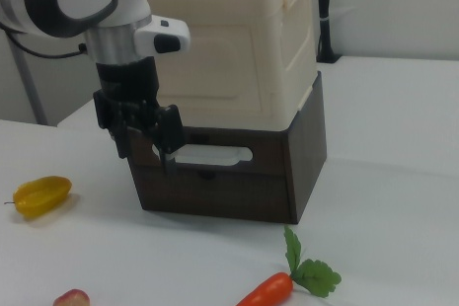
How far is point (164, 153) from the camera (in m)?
0.820
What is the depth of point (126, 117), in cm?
82.6
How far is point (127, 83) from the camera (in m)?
0.763
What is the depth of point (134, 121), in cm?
80.5
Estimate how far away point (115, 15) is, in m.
0.710
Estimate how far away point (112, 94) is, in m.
0.776
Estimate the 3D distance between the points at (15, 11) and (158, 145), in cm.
25.1
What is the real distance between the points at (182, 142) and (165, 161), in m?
0.040
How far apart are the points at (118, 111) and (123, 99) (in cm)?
4.5
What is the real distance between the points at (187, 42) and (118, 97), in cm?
11.3
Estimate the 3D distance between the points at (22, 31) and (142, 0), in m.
0.148
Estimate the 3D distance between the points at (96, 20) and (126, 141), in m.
0.245
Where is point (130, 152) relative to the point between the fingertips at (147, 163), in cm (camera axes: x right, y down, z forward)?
-3.0, -1.7, 2.7
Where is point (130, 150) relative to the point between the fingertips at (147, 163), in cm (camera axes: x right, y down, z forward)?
-3.0, -2.0, 2.6
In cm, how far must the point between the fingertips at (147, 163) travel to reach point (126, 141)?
4.9
